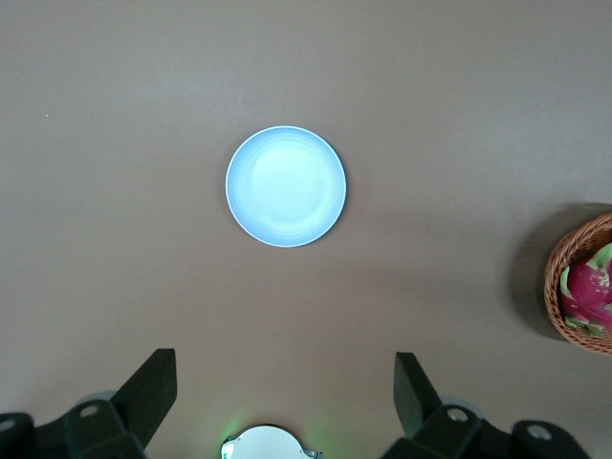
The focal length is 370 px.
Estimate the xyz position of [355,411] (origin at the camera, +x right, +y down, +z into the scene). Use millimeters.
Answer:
(90, 346, 717)

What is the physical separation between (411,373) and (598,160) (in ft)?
2.181

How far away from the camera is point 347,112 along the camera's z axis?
1.999 ft

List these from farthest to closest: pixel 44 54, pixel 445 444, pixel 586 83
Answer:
pixel 44 54 > pixel 586 83 > pixel 445 444

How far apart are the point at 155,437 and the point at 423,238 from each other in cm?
66.9

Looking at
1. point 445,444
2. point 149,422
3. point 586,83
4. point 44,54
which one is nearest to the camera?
point 445,444

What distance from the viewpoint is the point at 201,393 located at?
730mm

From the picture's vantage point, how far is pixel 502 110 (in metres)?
0.595

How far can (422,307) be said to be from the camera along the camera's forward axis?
668 mm

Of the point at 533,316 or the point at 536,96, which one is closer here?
the point at 536,96

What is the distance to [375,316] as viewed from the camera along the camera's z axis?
2.219 feet

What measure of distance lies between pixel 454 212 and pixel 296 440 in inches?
21.10

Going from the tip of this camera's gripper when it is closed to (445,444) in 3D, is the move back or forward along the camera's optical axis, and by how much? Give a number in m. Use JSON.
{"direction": "back", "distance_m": 0.074}

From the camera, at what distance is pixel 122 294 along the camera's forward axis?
27.46 inches

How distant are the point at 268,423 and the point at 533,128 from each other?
2.362 feet

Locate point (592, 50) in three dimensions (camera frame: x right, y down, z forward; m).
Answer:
(0.440, -0.285, 0.571)

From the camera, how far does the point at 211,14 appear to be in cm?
59.3

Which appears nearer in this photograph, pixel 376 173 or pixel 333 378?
pixel 376 173

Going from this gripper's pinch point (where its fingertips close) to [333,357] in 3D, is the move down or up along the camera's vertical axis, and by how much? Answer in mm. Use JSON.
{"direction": "down", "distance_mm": 170}

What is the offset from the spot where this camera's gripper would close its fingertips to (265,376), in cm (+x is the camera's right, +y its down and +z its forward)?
(-7.4, 21.3, 55.0)

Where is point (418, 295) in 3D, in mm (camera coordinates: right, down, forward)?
(196, 109, 664)

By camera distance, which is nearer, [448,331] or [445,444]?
[445,444]

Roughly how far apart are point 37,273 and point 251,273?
0.413 metres

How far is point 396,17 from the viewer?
57.8 centimetres

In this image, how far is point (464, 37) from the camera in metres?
0.578

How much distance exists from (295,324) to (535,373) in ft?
1.480

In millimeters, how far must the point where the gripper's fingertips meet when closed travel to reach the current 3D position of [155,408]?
56
